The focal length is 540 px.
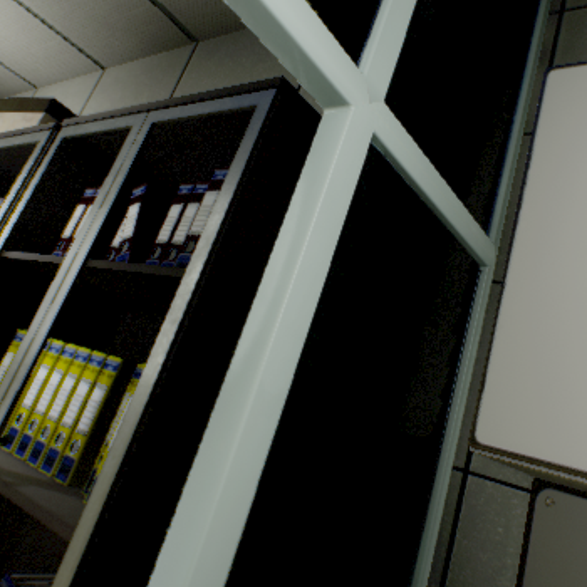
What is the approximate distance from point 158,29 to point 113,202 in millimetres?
2020

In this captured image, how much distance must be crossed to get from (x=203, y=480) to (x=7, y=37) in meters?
4.07

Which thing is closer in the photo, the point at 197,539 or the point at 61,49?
the point at 197,539

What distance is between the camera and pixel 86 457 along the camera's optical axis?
1.52 meters

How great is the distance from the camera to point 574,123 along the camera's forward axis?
96 cm

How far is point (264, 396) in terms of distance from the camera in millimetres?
816

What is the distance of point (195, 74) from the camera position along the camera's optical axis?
9.67ft

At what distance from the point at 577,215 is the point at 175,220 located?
1.14 metres

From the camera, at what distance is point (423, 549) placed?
1.25 m

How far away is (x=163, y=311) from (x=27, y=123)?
133 cm

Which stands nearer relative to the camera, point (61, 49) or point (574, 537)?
point (574, 537)

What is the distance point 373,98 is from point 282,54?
0.20m

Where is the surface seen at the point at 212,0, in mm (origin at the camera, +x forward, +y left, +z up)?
(2697, 406, 1511)

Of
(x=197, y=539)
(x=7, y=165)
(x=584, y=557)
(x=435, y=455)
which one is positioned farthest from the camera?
(x=7, y=165)

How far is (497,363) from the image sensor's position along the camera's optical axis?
0.90 metres

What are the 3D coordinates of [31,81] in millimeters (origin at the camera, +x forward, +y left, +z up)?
(4371, 2014, 1685)

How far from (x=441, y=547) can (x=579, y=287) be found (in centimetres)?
73

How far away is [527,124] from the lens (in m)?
1.52

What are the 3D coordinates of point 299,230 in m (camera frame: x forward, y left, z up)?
(0.87, -0.01, 0.11)

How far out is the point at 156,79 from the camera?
3.21 m

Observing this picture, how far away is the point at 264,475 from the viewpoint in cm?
87

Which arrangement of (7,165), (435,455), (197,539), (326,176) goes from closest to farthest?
(197,539) → (326,176) → (435,455) → (7,165)
